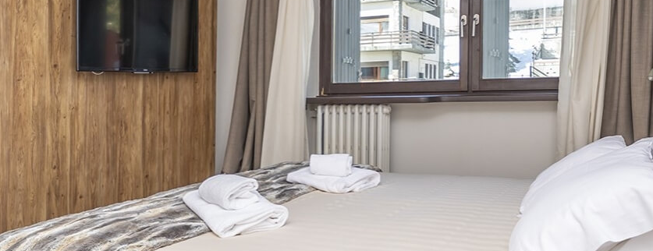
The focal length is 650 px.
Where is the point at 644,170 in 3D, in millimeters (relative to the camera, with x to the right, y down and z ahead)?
(643, 90, 1362)

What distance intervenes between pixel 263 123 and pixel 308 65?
18.9 inches

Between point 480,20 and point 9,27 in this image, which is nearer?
point 9,27

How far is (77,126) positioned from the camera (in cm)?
334

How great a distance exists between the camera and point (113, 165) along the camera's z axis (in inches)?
142

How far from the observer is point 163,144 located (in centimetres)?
395

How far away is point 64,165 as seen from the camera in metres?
3.27

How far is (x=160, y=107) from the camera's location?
391 cm

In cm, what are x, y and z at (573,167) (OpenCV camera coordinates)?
(79, 13, 215)

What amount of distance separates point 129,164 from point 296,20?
135 cm

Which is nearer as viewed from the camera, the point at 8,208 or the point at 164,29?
the point at 8,208

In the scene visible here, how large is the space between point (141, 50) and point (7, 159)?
3.27 ft

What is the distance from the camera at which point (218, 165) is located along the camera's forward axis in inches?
177

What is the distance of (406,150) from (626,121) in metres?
1.21

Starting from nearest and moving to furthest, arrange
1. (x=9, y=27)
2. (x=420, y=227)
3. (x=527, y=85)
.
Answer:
(x=420, y=227)
(x=9, y=27)
(x=527, y=85)

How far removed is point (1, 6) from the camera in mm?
2827

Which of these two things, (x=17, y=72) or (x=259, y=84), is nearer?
(x=17, y=72)

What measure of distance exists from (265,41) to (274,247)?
8.93 ft

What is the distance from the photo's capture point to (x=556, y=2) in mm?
3657

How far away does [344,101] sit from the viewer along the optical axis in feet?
13.2

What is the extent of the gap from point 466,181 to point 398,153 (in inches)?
42.4

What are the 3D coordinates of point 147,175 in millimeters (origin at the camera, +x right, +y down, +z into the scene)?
(-1077, 304, 3840)

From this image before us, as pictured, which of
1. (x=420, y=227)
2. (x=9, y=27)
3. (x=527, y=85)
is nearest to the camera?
(x=420, y=227)
